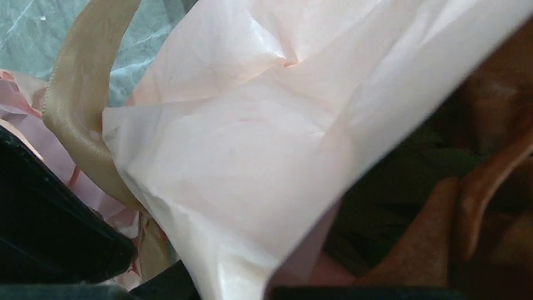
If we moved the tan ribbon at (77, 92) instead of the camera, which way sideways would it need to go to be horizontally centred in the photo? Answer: right
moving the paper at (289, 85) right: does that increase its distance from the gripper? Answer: yes
